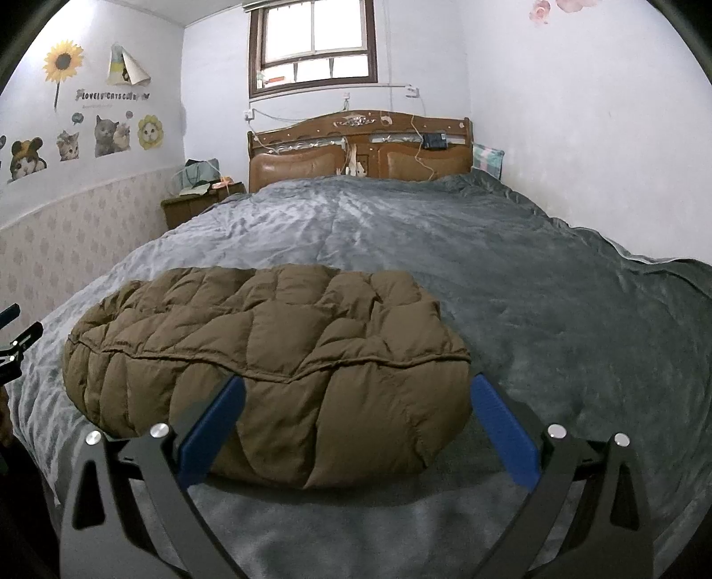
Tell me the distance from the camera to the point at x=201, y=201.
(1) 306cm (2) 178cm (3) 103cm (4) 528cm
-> 2
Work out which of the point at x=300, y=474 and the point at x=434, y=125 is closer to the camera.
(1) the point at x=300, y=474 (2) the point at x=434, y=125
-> 1
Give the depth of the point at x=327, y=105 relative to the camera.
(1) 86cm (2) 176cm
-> 2
